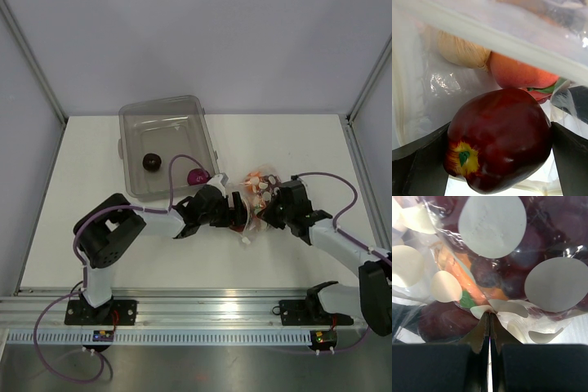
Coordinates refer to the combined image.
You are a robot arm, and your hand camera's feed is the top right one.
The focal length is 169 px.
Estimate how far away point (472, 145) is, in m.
0.095
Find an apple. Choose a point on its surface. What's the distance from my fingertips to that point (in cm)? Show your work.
Where the fingertips would meet: at (504, 127), depth ≈ 14.9 cm
Apple: at (499, 142), depth ≈ 9.4 cm
Ahead = object depth - fingertip depth = 9.4 - 14.9 = -5.5 cm
Right of the fingertips ≈ -0.2 cm
Down from the fingertips ≈ 0.2 cm
Distance = √(ahead² + right² + down²) = √((-5.5)² + (-0.2)² + 0.2²) = 5.5 cm
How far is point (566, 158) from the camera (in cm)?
11.0
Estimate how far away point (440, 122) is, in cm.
14.4
